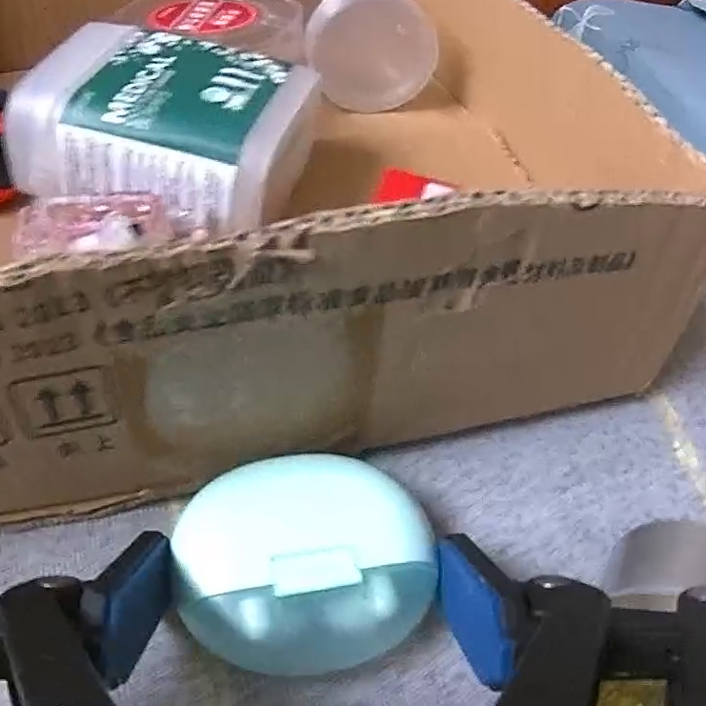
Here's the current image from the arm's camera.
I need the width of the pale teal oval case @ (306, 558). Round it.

The physical width of the pale teal oval case @ (306, 558) comes out to 0.05 m.

